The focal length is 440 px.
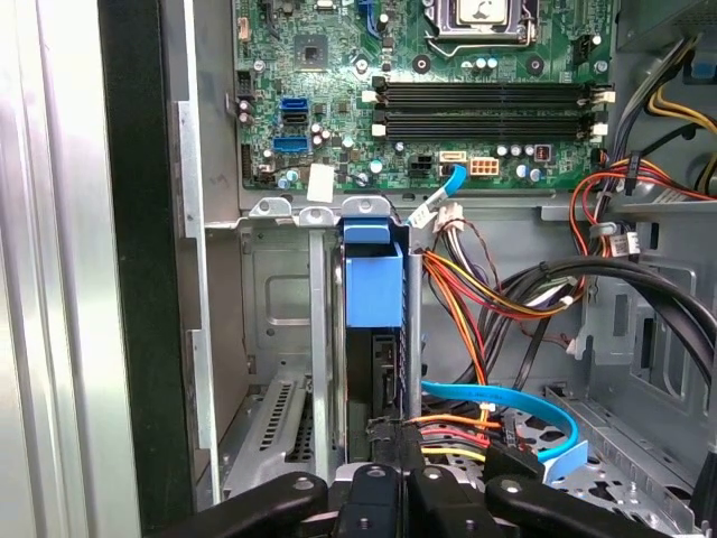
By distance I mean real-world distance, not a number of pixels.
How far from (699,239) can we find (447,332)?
6.46 inches

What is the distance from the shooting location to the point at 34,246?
31.8 cm

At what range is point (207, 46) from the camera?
24.2 cm

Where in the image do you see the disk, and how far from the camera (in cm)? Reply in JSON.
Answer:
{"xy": [373, 360], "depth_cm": 17.7}

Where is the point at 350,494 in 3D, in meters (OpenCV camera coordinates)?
(-0.002, 0.051, 0.103)

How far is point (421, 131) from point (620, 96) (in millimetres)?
145

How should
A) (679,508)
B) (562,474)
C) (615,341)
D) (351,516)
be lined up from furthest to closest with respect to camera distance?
(615,341), (679,508), (562,474), (351,516)

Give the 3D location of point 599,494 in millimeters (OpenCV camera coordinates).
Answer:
(120, 110, 218)

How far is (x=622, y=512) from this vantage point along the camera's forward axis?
20.5 centimetres

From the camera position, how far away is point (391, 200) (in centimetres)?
31.3

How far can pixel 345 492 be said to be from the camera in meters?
0.111

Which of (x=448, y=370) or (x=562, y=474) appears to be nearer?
(x=562, y=474)

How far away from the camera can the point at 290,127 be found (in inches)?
11.69

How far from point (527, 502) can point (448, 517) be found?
2.3 cm

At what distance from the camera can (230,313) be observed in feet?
0.935

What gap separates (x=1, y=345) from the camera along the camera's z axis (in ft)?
1.071

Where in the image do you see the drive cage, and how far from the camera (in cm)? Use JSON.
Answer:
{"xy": [280, 291], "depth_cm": 32.7}

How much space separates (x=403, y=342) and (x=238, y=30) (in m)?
0.236

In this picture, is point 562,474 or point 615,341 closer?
point 562,474
